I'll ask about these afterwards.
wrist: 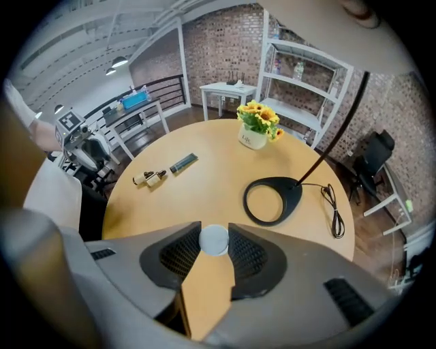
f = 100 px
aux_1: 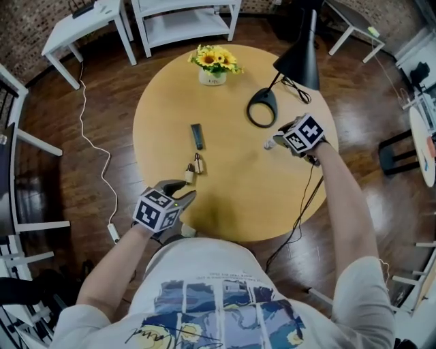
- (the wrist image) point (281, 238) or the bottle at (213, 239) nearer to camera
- point (281, 238)
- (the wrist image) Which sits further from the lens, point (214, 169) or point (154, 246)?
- point (214, 169)
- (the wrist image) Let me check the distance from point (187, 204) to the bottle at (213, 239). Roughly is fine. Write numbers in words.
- two hundred ten millimetres
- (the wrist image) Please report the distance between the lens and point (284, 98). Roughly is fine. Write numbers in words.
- one thousand three hundred forty-six millimetres
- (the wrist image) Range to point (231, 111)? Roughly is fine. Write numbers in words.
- two thousand one hundred ninety-eight millimetres
